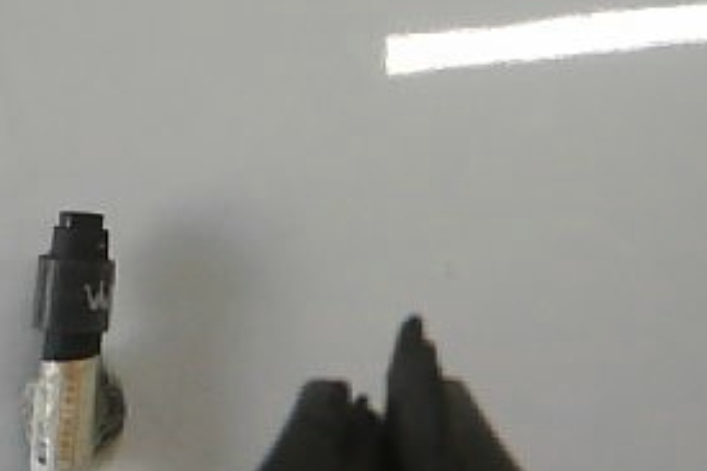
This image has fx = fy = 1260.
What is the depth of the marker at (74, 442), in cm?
39.1
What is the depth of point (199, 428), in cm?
38.6
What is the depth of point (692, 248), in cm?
39.2
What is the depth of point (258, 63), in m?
0.39
